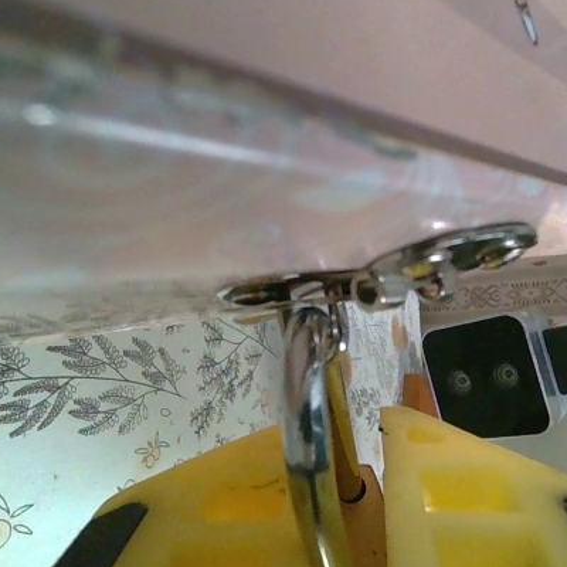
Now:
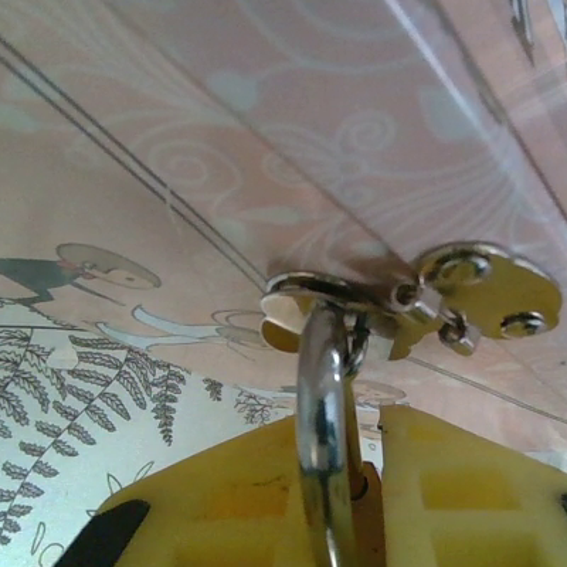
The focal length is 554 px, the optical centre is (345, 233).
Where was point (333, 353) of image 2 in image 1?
moved
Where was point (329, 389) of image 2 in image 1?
moved
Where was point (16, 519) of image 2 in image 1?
out of view
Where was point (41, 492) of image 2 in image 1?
out of view
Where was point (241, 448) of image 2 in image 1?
on the gripper
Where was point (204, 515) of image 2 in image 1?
on the gripper
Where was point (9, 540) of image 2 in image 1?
out of view
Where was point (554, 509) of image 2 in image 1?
on the gripper
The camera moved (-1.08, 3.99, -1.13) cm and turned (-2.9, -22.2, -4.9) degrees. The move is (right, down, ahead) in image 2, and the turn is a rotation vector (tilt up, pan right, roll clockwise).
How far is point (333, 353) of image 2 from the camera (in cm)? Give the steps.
In image 1: it moved, so can't triangulate
Estimated depth ≈ 6.3 cm
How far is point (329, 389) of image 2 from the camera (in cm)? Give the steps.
In image 1: it moved, so can't triangulate
Estimated depth ≈ 6.0 cm
